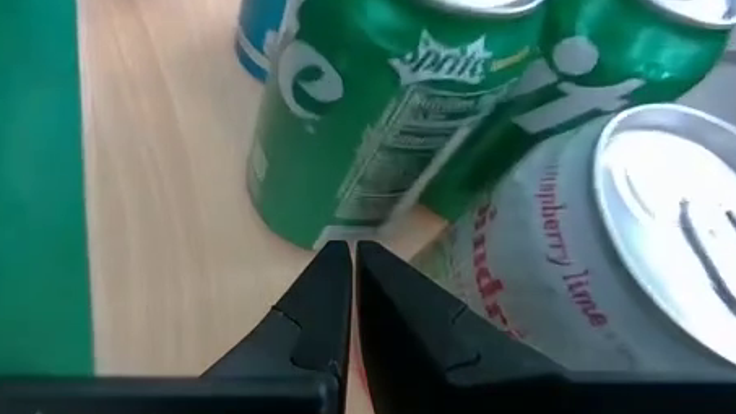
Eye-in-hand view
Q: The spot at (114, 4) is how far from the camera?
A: It's about 0.22 m away.
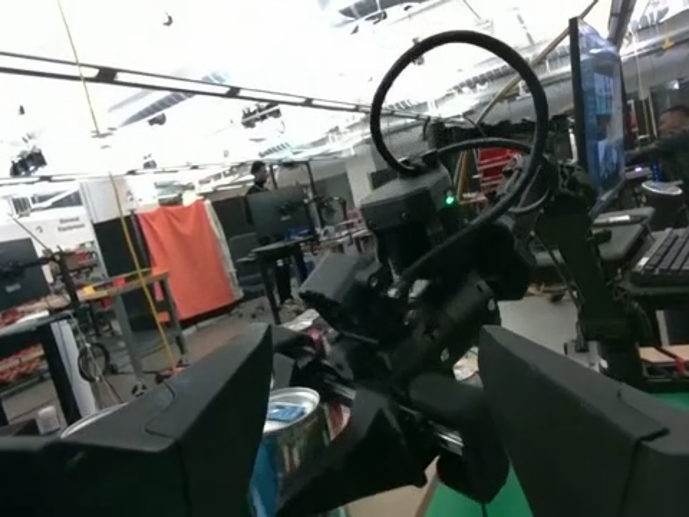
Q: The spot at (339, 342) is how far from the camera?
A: It's about 0.30 m away.
